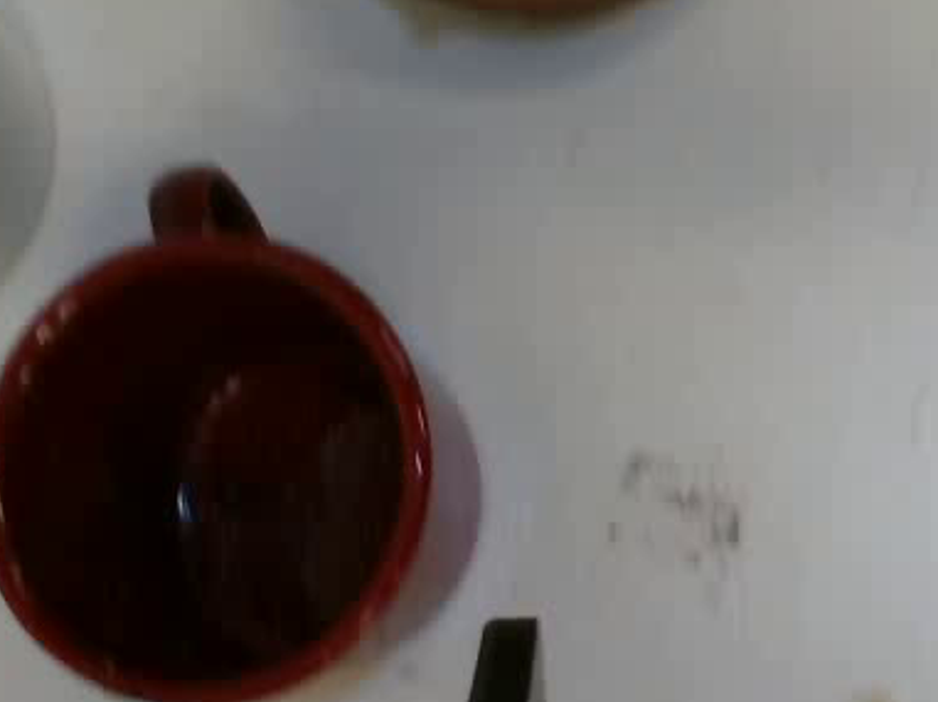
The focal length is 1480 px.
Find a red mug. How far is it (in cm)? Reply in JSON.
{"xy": [205, 447], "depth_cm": 40.4}
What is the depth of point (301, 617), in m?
0.392
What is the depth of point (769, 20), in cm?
40.5
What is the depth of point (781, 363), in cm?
39.1
